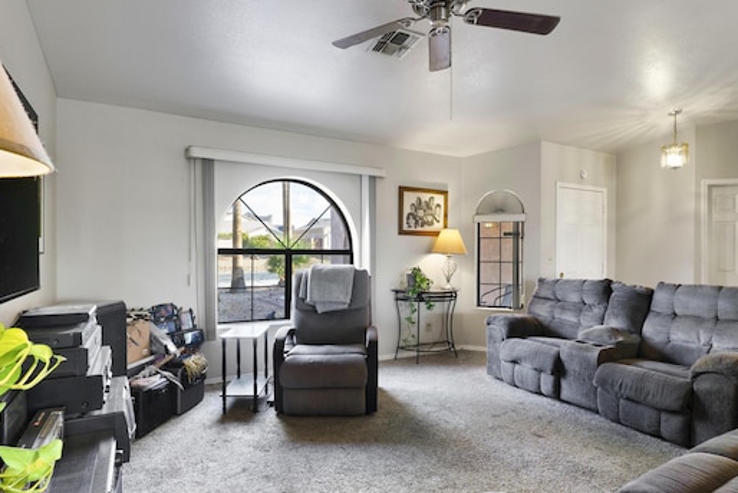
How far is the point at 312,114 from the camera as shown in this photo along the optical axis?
3818 millimetres

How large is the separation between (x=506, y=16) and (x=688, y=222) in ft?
12.9

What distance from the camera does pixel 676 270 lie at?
4.69 metres

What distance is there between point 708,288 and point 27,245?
4064 millimetres

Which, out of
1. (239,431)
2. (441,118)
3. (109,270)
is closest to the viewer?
(239,431)

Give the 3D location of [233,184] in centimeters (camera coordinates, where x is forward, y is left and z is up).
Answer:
(401, 132, 59)

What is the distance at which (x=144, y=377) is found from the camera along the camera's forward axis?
9.56ft

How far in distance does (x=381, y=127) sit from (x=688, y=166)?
336cm

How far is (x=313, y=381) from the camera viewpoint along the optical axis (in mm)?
2952

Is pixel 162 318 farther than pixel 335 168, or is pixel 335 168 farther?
pixel 335 168

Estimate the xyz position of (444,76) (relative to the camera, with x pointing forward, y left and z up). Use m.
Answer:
(3.14, -0.55, 1.25)

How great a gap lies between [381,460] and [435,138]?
3.38 meters

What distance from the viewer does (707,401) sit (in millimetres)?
2497

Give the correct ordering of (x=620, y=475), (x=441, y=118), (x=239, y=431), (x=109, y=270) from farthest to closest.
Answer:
(x=441, y=118) → (x=109, y=270) → (x=239, y=431) → (x=620, y=475)

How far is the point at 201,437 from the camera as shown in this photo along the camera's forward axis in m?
2.69

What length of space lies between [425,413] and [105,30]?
3.25 m

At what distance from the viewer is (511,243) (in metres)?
5.04

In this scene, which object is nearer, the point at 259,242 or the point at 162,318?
the point at 162,318

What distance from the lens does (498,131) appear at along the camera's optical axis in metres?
4.43

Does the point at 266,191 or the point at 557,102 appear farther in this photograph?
the point at 266,191

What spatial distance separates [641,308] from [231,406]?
335cm

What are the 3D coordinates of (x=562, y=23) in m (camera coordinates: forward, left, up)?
(2.48, -1.11, 1.29)

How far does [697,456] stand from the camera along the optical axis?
1.62 m
